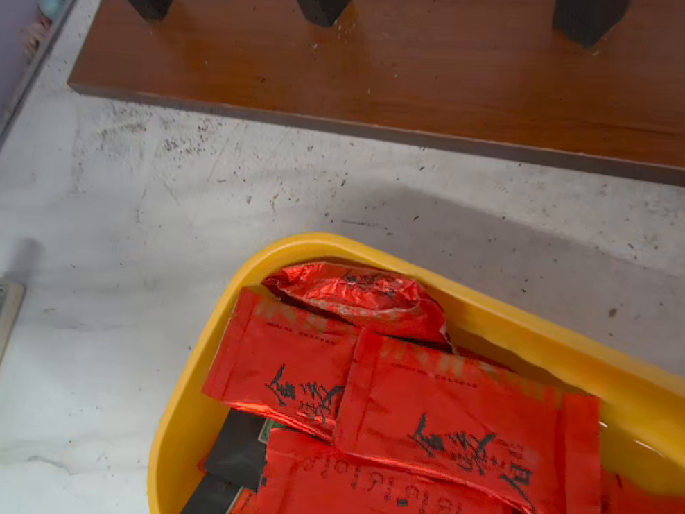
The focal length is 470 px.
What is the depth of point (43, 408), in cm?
36.0
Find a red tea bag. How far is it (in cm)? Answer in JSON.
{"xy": [443, 417], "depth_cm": 20.0}
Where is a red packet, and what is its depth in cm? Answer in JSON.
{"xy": [383, 301], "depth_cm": 20.4}
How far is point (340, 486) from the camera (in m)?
0.198
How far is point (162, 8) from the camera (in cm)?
38.1
